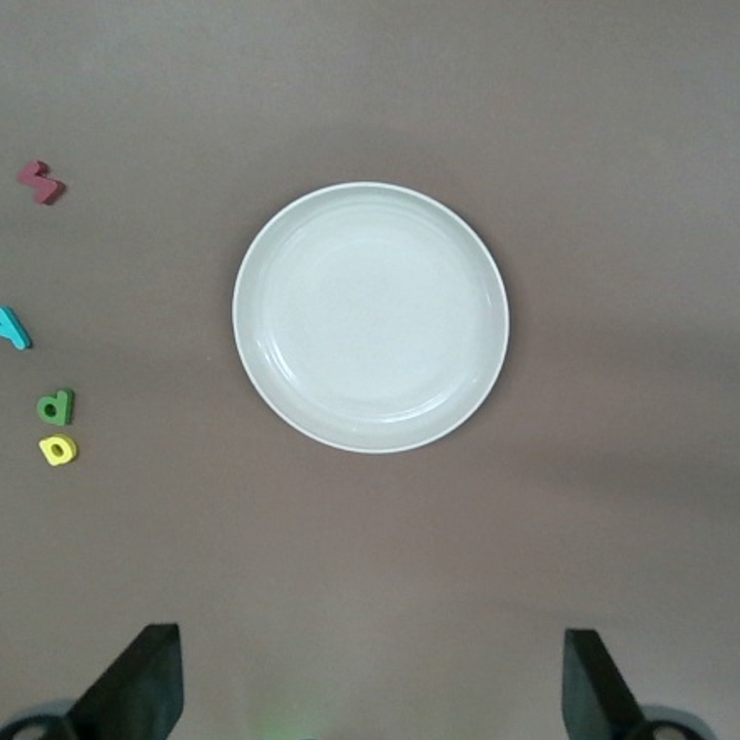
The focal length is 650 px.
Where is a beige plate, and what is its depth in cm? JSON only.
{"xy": [370, 315], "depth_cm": 48.6}
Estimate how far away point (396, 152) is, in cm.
44.9
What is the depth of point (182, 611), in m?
0.605
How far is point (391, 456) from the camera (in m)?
0.532
